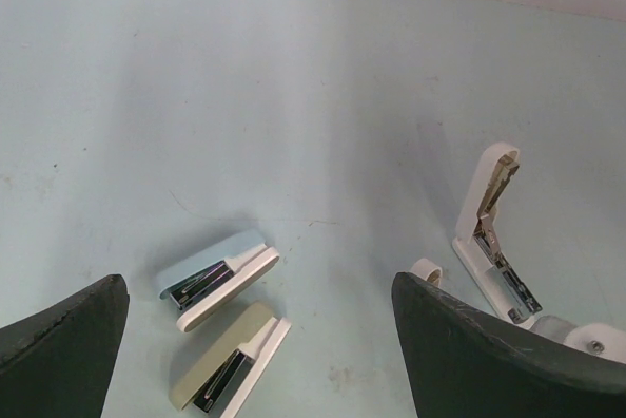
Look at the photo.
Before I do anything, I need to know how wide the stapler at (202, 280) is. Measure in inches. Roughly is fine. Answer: 2
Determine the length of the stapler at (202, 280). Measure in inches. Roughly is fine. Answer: 4
